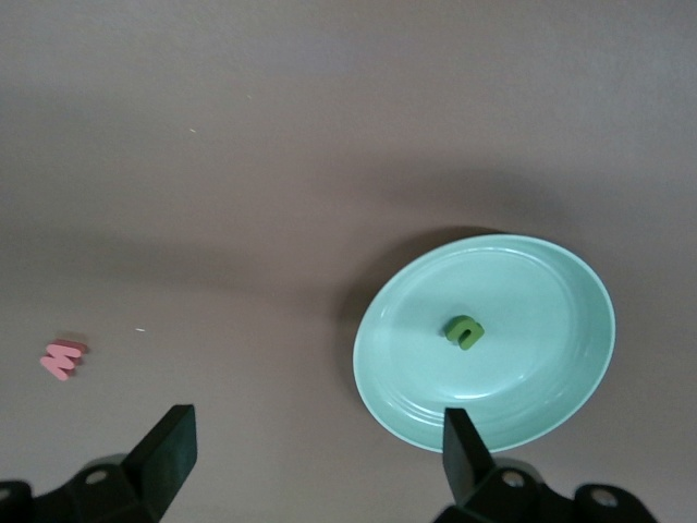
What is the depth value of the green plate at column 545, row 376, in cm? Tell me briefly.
Somewhere near 34.9 centimeters.
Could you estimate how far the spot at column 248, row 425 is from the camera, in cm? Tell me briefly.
I'd say 37.3 centimeters.
